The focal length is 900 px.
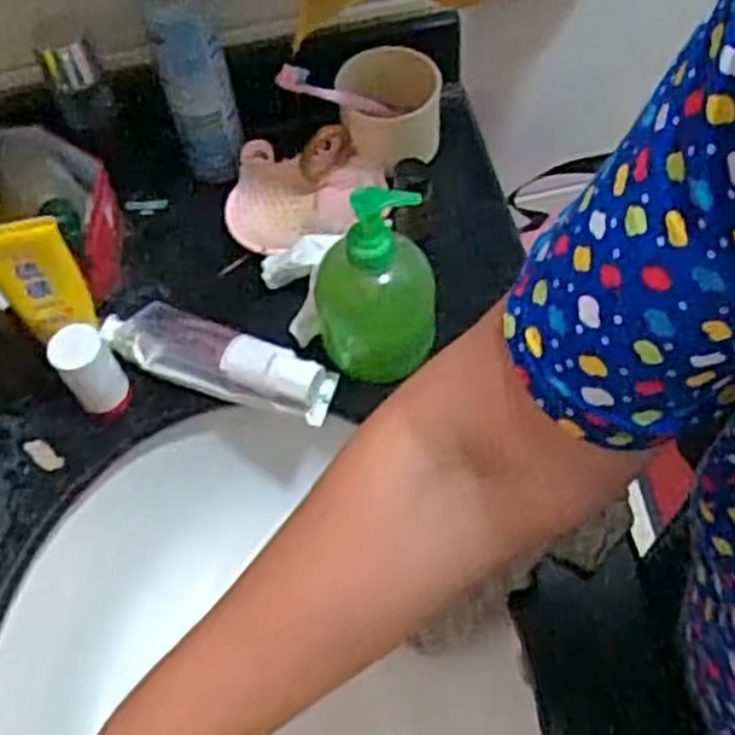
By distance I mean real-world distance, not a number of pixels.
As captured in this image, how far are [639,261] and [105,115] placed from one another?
51.7cm

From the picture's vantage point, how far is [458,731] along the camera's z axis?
0.692 metres

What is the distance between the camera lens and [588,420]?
1.034 ft

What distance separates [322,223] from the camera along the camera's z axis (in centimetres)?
70.8

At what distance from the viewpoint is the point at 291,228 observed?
719mm

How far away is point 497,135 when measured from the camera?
90.8 cm

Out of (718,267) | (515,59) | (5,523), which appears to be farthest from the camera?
(515,59)

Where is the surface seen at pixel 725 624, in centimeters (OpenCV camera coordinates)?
(14.2, 10.1, 36.9)

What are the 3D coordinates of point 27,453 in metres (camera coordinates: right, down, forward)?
(-0.240, 0.059, 0.649)

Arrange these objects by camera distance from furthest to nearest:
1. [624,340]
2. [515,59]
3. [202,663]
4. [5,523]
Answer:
[515,59] > [5,523] > [202,663] > [624,340]

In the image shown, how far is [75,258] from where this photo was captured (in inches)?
24.50

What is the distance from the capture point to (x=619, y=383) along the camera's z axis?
0.298 meters

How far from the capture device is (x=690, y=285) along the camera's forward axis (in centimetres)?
26.6

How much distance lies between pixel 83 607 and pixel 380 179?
1.309 feet

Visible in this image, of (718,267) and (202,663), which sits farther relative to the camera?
(202,663)

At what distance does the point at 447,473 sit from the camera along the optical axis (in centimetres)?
36.5

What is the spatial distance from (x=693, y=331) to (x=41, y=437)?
504 millimetres

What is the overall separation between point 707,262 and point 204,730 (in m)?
0.286

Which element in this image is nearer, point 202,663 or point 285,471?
point 202,663

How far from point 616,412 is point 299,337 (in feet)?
1.273

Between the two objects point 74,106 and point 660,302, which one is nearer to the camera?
point 660,302

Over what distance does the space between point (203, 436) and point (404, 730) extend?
26.5 cm

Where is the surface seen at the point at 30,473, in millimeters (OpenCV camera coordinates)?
(-235, 72, 644)
